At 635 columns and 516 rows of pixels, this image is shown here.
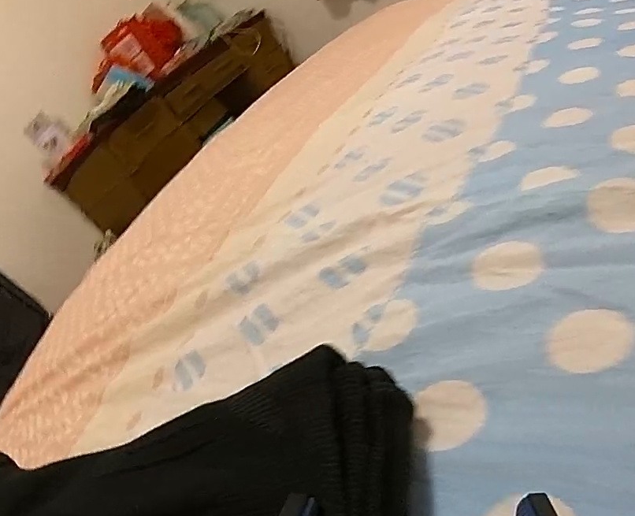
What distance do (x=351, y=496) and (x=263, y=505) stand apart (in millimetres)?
37

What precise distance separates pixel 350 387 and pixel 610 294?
9.7 cm

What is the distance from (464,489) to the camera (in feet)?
0.417

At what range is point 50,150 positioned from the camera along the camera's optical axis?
186.3 cm

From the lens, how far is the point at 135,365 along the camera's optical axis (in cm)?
32.8

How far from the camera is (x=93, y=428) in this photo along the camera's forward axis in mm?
303

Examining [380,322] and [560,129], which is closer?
[380,322]

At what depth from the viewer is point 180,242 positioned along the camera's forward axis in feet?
1.532

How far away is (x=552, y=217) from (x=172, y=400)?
0.223m

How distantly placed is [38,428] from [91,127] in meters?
1.640

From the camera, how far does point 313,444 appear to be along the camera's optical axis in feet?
0.448

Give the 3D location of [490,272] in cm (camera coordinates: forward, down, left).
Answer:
(19.1, 0.5, -7.1)

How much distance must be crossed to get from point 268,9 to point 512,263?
2.523 m

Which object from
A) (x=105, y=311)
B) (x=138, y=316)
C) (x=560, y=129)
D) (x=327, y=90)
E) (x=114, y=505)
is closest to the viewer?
(x=114, y=505)

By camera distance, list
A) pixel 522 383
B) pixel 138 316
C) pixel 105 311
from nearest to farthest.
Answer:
pixel 522 383
pixel 138 316
pixel 105 311

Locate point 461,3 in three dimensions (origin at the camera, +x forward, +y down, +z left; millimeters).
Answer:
(762, -473, -224)

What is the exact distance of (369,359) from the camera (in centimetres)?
19.3

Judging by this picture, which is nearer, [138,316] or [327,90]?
[138,316]

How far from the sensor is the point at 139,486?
0.176m

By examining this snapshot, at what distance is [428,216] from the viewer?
25.0 cm

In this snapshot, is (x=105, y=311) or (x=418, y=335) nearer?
(x=418, y=335)

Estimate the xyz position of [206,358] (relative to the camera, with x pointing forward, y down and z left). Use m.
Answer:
(0.275, 0.055, 0.066)

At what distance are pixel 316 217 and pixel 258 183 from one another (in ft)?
0.520
